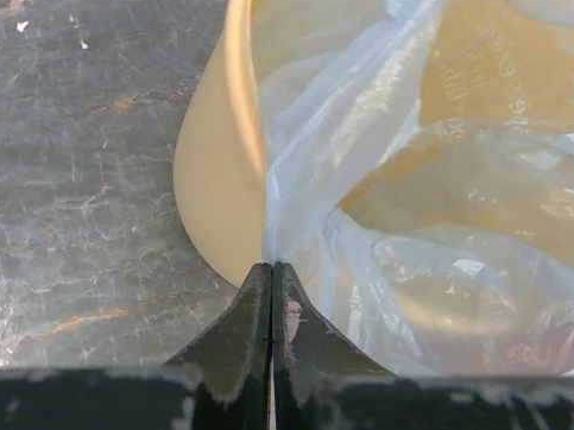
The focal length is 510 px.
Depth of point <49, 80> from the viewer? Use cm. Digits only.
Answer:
40.0
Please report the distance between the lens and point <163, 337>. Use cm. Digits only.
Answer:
40.1
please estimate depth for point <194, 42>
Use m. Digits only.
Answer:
0.450
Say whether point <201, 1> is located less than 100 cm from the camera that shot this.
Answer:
yes
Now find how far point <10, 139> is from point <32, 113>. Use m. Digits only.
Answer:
0.026
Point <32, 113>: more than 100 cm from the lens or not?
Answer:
no
